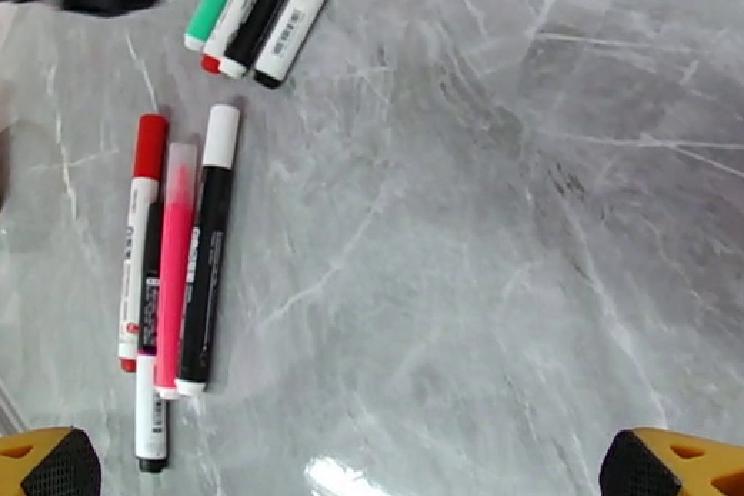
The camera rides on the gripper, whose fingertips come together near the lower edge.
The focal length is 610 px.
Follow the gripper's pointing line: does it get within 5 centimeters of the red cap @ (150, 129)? No.
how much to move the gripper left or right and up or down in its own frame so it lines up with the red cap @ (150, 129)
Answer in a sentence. In the gripper frame, pointing the fingers straight at the red cap @ (150, 129) calls for a shift of 11.4 centimeters left and 4.5 centimeters down.
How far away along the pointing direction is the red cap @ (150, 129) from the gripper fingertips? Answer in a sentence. The forward offset of the red cap @ (150, 129) from the gripper's fingertips along the gripper's pointing direction is 25.1 centimeters.
